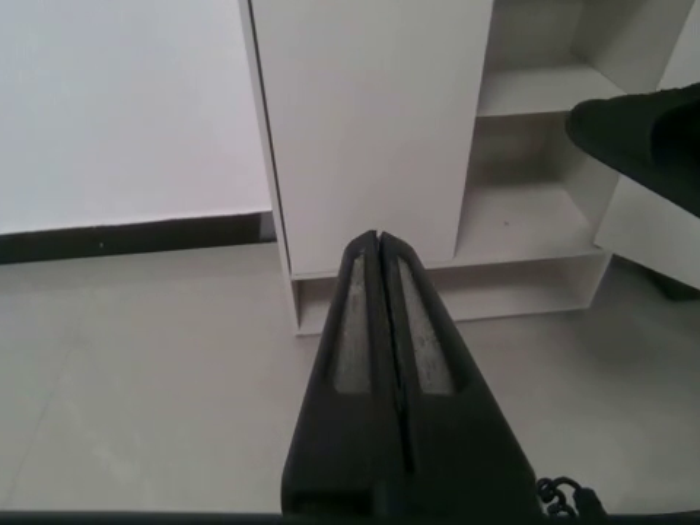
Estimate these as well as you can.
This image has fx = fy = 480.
(1) From where the camera sits, does pixel column 127, row 458 lie nearer than pixel column 220, row 264? (yes/no)
Solution: yes
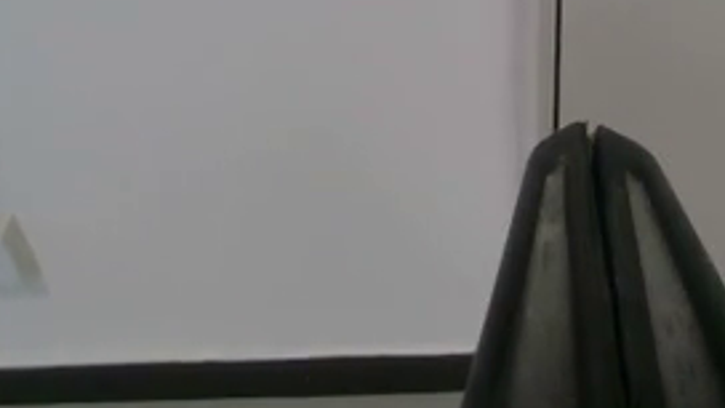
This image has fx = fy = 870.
(2) From where the camera sits, does pixel column 702, row 97 lie nearer than pixel column 99, row 262? (yes/no)
Solution: yes
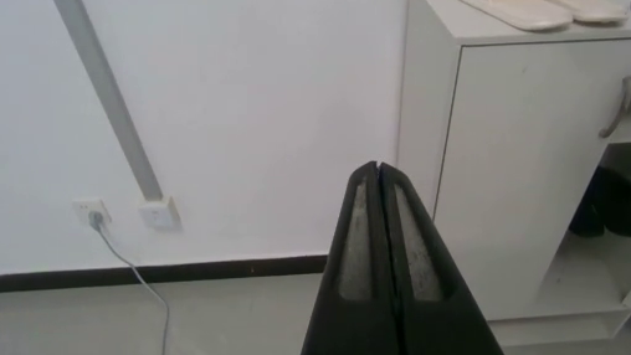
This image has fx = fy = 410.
(3) From where the camera sits, does pixel column 453, row 47 lie nearer than pixel column 612, row 354? (yes/no)
Solution: yes
